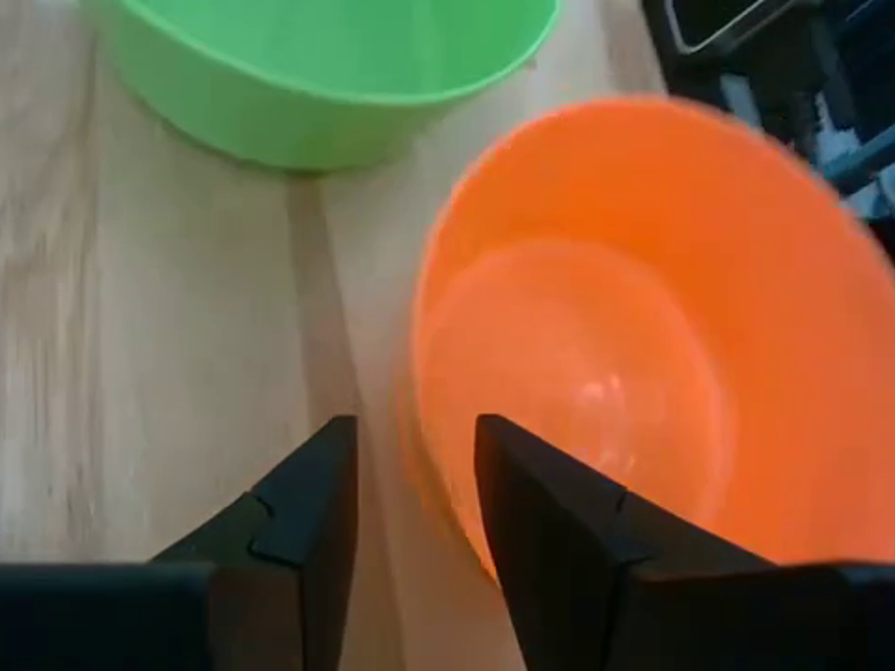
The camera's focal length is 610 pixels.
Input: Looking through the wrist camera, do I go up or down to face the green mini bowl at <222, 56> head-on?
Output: up
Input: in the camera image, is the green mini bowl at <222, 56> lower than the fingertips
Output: no
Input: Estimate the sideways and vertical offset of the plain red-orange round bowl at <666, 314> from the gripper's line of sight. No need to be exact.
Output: right: 3 in, up: 0 in
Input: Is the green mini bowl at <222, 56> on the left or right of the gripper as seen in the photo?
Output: left
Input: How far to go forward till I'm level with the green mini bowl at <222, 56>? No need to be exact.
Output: ~1 in
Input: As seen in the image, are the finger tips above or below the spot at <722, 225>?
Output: below
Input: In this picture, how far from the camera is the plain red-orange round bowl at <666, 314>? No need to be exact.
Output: ~7 in
